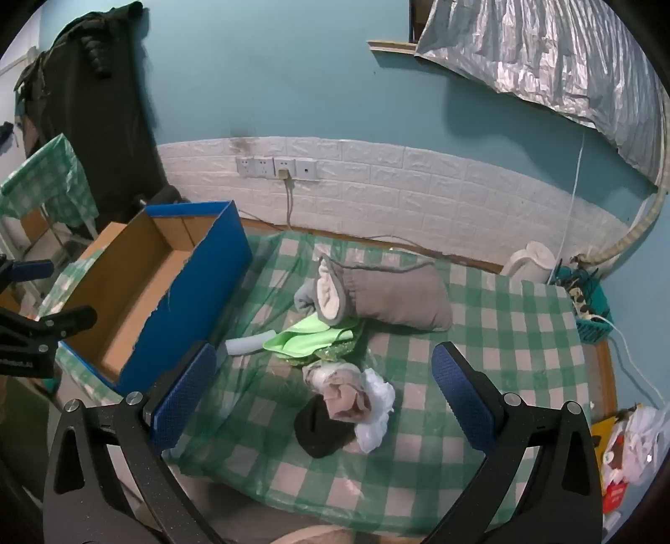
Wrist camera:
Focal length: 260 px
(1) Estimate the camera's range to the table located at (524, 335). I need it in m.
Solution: 0.318
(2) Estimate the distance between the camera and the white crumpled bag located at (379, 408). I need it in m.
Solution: 0.240
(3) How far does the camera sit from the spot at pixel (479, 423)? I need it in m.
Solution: 0.061
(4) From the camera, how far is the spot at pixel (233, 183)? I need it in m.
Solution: 1.004
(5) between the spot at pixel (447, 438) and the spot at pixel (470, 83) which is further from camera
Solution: spot at pixel (470, 83)
